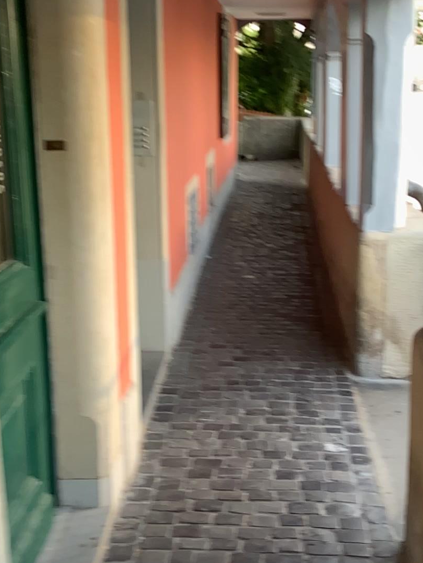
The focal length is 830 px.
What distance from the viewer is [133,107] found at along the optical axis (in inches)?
160

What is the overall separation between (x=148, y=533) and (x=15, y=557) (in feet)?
1.74

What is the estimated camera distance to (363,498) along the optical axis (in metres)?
2.98

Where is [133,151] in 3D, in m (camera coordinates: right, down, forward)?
(-0.38, -0.64, 4.09)

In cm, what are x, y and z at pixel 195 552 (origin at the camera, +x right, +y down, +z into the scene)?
(-5, 86, 263)

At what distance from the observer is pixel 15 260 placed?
94.7 inches

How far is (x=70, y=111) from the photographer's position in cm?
256

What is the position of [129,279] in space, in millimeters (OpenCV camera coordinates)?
(-379, -8, 3841)

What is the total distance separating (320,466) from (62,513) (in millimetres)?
1032

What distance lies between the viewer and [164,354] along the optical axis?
449 centimetres

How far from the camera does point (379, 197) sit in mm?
3954

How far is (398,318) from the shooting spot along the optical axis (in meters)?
4.09

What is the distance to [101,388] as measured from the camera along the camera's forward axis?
296 centimetres

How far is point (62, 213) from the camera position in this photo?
264cm
